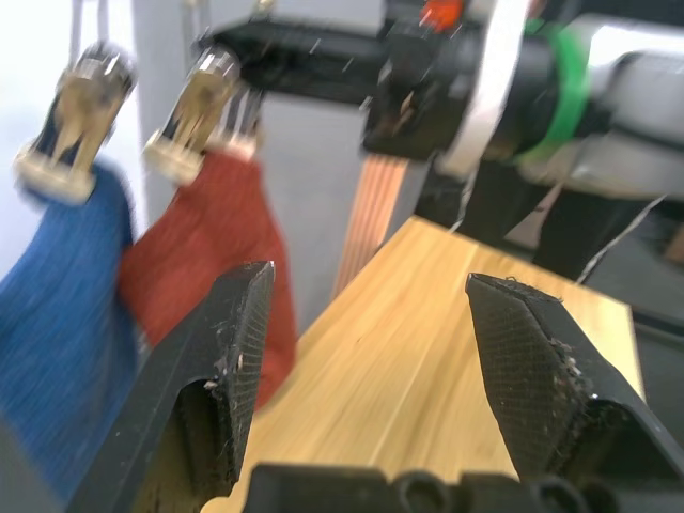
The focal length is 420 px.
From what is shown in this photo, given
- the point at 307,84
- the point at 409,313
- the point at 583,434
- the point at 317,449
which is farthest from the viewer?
the point at 409,313

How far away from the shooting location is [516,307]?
0.08 m

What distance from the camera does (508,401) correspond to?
0.08 metres

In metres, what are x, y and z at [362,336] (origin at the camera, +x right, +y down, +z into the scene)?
(0.019, 0.071, 0.375)

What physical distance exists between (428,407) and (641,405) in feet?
0.91

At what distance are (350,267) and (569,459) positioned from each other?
40.7cm

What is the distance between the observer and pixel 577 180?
182 mm

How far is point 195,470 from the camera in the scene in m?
0.07

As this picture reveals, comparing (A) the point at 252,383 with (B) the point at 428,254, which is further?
(B) the point at 428,254

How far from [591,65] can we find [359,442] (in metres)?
0.25

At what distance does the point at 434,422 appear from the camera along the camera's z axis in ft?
1.01

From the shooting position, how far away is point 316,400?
0.31 meters

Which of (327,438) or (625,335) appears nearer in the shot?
(327,438)

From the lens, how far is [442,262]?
50.2cm

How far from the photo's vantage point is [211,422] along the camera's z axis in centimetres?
6.3

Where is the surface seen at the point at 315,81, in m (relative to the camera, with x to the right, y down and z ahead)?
(-0.009, -0.064, 0.153)

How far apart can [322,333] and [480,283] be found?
28.4cm

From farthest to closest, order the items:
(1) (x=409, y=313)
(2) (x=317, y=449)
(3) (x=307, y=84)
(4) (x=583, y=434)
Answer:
1. (1) (x=409, y=313)
2. (2) (x=317, y=449)
3. (3) (x=307, y=84)
4. (4) (x=583, y=434)

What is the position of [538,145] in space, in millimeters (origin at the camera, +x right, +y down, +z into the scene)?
(80, -45, 169)

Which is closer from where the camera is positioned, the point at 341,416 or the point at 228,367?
the point at 228,367

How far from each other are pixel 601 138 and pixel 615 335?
0.35m

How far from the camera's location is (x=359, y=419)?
0.30 metres

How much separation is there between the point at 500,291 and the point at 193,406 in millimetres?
63
